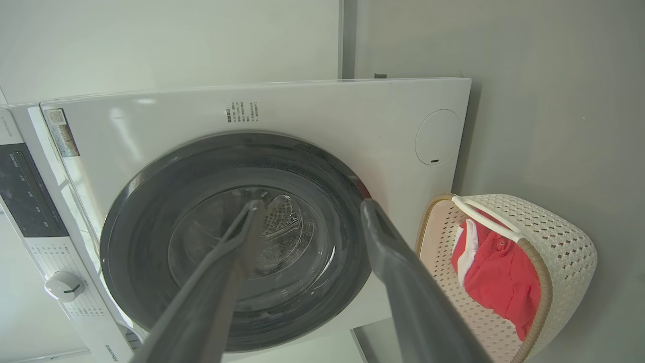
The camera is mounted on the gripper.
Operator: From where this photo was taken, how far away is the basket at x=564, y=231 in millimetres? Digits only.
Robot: 333
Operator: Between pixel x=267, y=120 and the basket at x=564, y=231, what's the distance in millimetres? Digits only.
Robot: 463
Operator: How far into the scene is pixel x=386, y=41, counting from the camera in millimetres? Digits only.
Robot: 779
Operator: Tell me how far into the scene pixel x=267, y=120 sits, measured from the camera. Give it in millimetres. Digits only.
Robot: 395
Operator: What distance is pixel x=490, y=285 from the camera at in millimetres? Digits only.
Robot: 392
